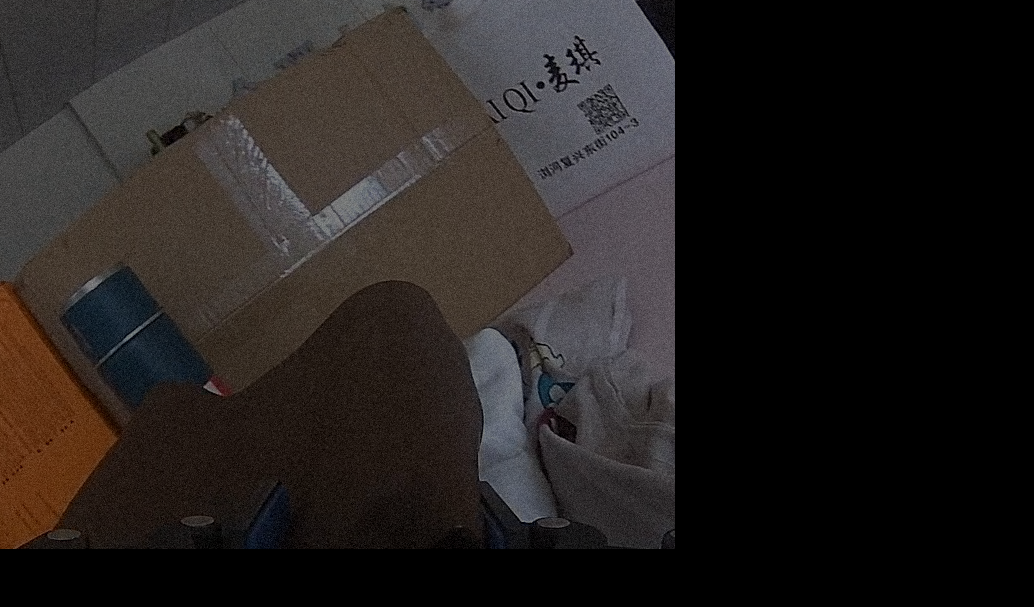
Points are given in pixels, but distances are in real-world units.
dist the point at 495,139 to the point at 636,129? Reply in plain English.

approx 0.191 m

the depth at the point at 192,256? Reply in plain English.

I'd estimate 0.470 m.

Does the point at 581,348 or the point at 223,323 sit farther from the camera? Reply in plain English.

The more distant is the point at 223,323.

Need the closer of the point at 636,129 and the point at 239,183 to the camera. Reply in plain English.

Pretty sure it's the point at 239,183.

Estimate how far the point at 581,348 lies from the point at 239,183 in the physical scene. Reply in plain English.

Around 0.299 m.

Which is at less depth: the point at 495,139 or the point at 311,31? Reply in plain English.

The closer one is the point at 495,139.

